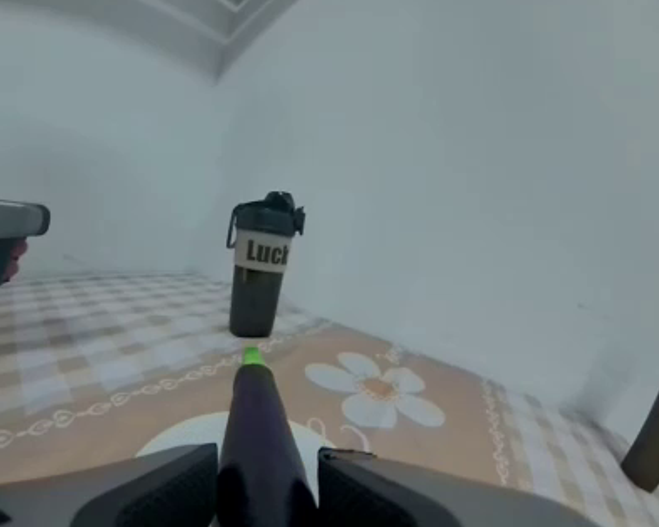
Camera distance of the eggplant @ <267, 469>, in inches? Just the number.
3.3
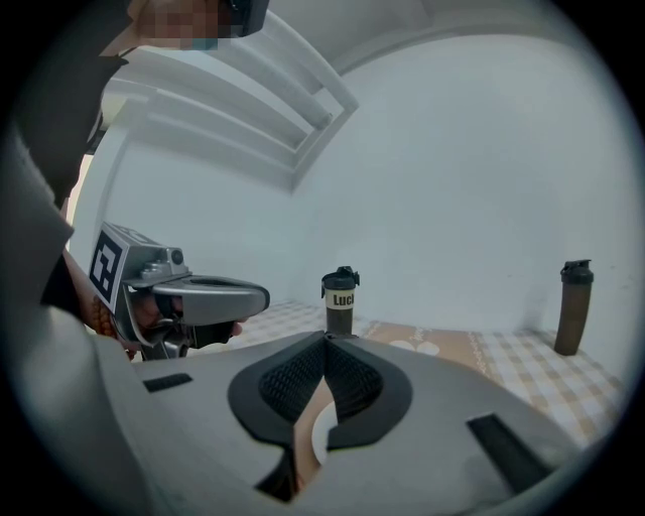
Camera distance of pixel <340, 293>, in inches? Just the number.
15.1
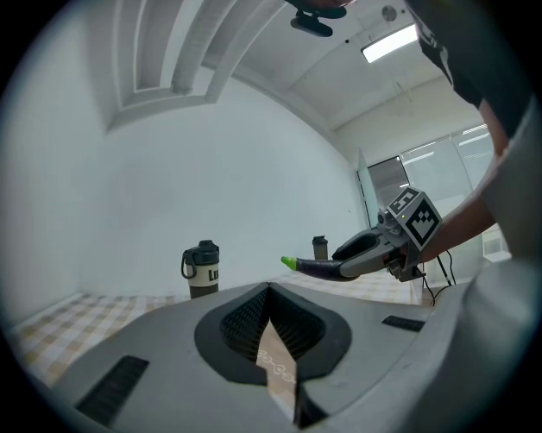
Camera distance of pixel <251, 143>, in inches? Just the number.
31.4
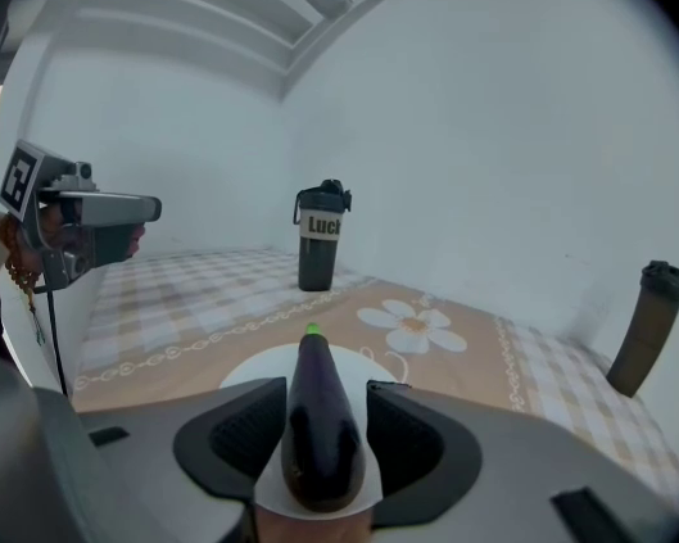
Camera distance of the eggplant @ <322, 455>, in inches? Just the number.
2.6
